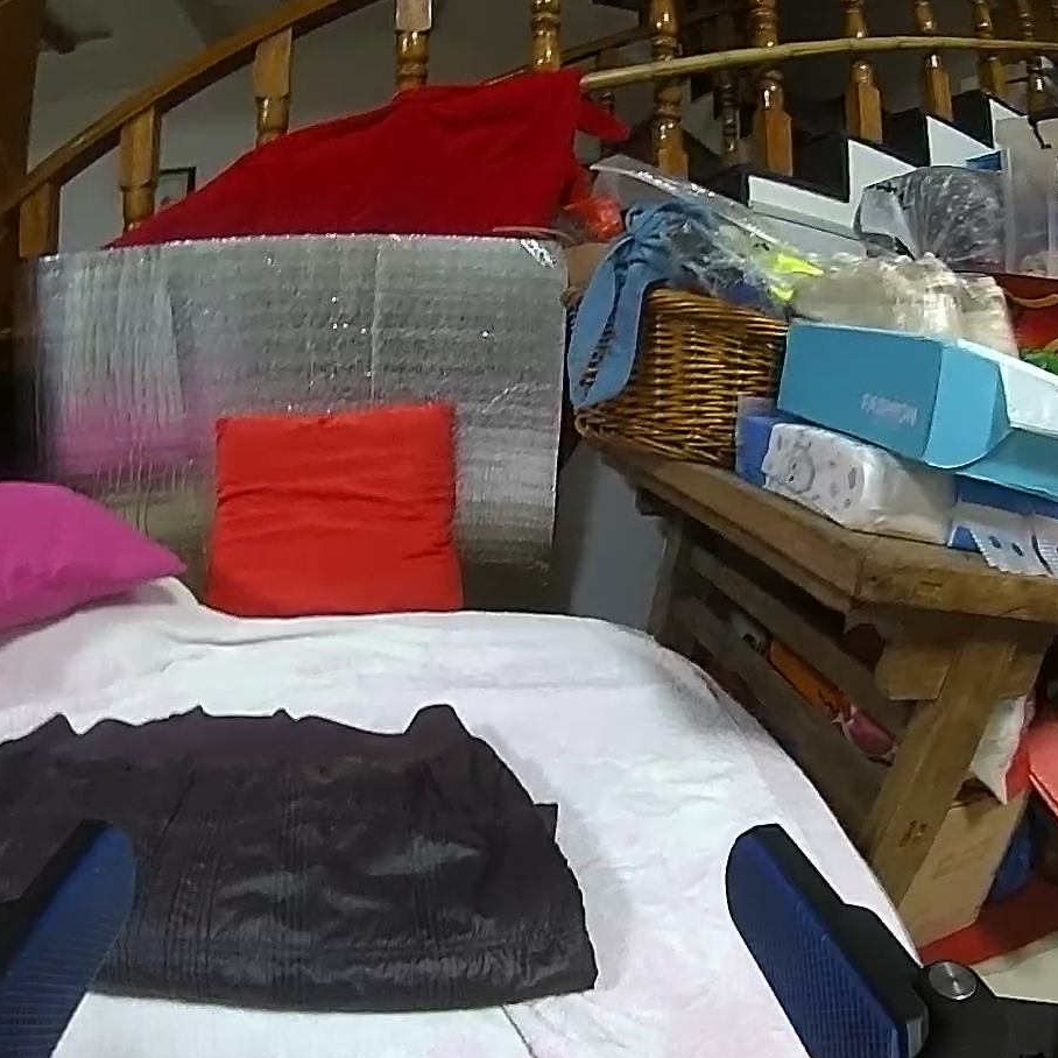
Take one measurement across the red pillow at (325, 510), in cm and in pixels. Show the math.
Real span ≈ 39.1 cm
Edges: (216, 515), (454, 506)
Span in pixels = √((454 − 216)² + (515 − 506)²) = 238 px
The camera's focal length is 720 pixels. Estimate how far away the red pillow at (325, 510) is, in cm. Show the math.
Depth = focal length × real span / span in pixels = 720 × 39.1 / 238 = 118.3 cm
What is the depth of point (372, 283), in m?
1.127
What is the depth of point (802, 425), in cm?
65.5
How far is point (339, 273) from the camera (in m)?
1.116
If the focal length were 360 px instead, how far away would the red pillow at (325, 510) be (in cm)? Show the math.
Depth = focal length × real span / span in pixels = 360 × 39.1 / 238 = 59.1 cm
